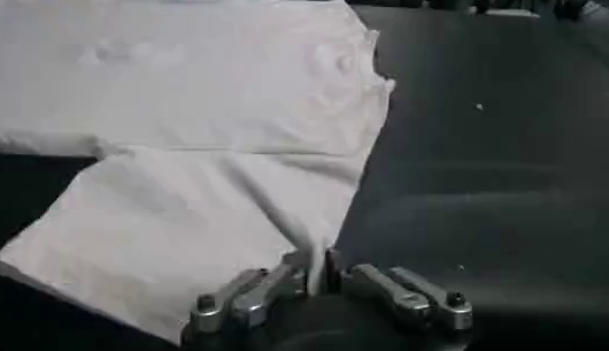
The camera sees the spot at pixel 64,310 at a depth of 0.19 m.
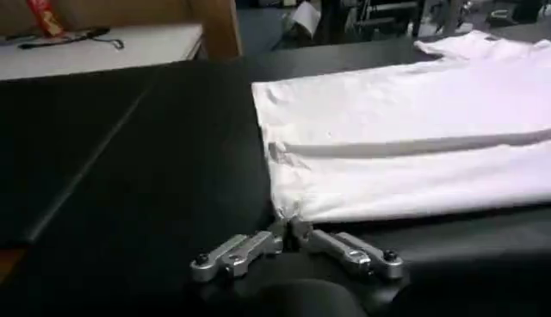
The camera sees the spot at pixel 49,152 at a depth of 0.40 m.
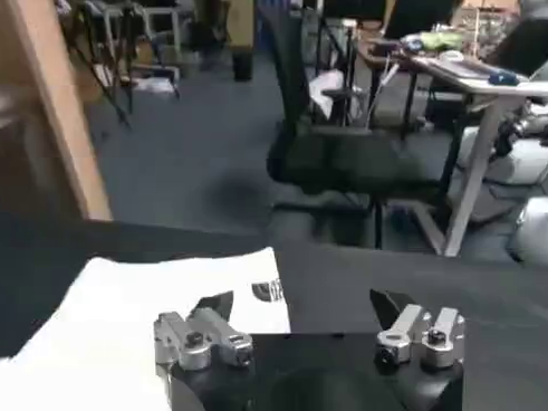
The camera sees the spot at pixel 207,140 at a depth of 3.13 m.
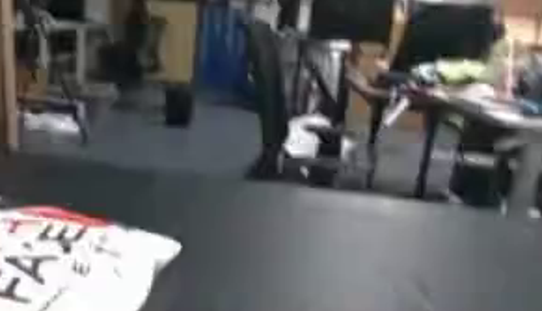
The camera sees the spot at pixel 181,120 at a depth of 5.73 m.
